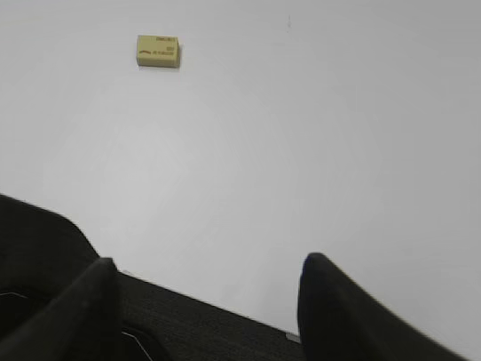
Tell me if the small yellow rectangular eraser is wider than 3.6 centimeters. no
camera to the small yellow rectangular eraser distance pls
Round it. 34 centimeters
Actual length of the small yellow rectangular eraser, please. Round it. 3 centimeters
